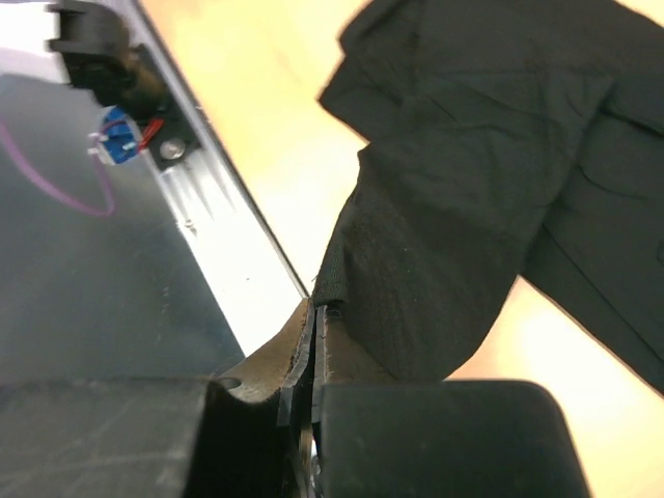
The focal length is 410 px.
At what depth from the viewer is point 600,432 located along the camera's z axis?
1.142ft

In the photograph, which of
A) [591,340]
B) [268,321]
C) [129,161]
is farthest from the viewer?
[129,161]

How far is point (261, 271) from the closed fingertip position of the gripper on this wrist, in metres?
0.319

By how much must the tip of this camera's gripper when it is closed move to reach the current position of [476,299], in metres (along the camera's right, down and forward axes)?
(0.135, 0.024, 0.223)

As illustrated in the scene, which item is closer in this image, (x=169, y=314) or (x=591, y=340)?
(x=591, y=340)

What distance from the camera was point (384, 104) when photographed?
0.454 meters

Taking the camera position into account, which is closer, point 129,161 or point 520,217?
point 520,217

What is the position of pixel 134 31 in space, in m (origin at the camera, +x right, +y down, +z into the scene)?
(-0.275, -0.303, 0.558)

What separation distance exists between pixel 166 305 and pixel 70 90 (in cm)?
38.0

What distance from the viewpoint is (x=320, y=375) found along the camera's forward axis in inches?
3.11

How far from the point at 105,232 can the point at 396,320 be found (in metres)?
0.413

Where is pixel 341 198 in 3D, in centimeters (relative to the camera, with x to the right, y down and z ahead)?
(0.9, -5.9, 45.2)

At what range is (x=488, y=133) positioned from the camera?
396 mm

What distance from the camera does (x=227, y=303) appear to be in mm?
466

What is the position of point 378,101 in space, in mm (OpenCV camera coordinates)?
(49, -168, 457)

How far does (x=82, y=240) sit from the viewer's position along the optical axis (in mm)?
550

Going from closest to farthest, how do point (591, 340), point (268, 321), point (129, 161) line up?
point (591, 340), point (268, 321), point (129, 161)

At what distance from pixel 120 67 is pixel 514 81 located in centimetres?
40.6

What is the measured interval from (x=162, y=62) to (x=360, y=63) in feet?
0.883

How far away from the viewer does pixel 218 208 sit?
0.485 metres

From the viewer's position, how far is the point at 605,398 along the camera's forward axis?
0.351 m

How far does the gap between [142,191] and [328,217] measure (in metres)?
0.260

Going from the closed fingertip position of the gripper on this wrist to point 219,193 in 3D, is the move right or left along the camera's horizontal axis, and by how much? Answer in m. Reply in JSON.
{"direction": "left", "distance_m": 0.131}

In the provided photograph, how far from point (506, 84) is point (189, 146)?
14.48 inches

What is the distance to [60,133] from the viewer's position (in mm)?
598

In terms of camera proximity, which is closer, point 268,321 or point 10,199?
point 268,321

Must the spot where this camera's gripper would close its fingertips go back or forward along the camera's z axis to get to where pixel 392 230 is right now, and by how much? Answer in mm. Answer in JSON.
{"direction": "forward", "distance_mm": 230}
